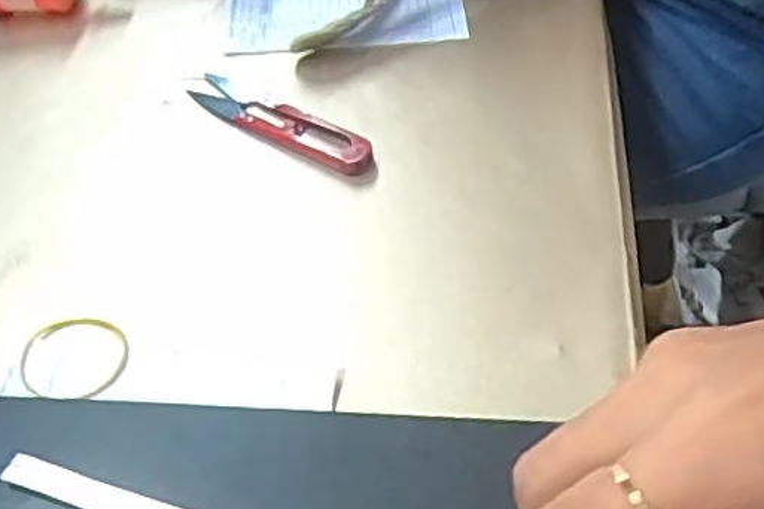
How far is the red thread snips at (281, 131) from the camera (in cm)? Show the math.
Edge pixels: (188, 89), (374, 167)
Physical size ≈ 10.6 cm
Size in pixels = √((374 - 188)² + (167 - 89)²) = 202 px
Focal length ≈ 920 px
Distance = focal length × physical size / size in pixels = 920 × 10.6 / 202 = 48.3 cm
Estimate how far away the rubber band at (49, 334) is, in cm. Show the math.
Edge pixels: (19, 358), (129, 358)
Physical size ≈ 4.7 cm
Size in pixels = 129 - 19 = 110 px
Distance = focal length × physical size / size in pixels = 920 × 4.7 / 110 = 39.3 cm
